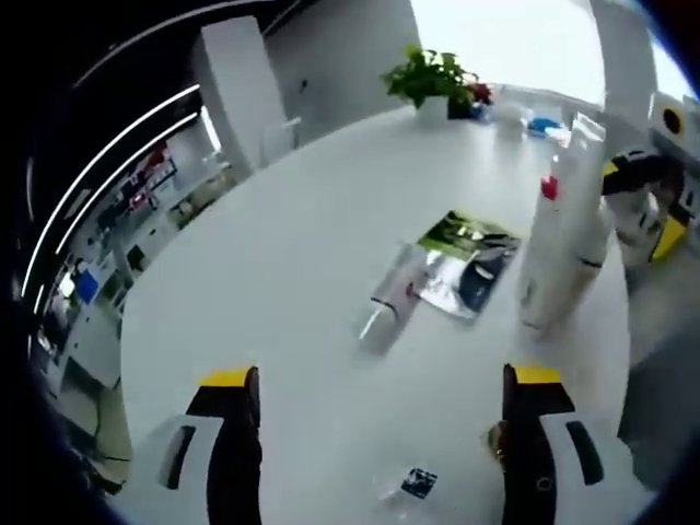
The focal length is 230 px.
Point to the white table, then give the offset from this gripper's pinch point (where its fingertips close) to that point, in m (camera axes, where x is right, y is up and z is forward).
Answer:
(252, 284), offset (-0.181, 0.027, 0.193)

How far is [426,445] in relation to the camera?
13.8 cm

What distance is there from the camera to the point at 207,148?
125.57 inches

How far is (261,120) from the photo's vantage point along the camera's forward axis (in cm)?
191.4

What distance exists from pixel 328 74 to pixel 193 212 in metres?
3.166

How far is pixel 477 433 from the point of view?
13.4 centimetres

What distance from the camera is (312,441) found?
0.509ft

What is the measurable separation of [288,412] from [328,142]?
99.0 centimetres

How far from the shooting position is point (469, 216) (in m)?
0.315

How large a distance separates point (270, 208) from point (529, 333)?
1.803ft

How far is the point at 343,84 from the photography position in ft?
6.474

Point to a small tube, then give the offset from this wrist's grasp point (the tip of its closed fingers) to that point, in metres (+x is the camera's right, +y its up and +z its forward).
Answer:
(395,302), offset (0.023, 0.020, 0.091)

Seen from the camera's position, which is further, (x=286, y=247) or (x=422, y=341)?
(x=286, y=247)

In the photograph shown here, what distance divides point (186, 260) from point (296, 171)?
0.434 metres

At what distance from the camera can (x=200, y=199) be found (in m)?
3.090

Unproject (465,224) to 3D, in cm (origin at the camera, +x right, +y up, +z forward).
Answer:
(12.7, 6.2, 30.0)

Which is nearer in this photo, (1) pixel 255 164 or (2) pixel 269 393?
(2) pixel 269 393

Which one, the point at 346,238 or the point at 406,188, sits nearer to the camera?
the point at 346,238

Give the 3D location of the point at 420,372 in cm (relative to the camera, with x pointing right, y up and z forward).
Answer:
(4.1, -8.9, 18.4)
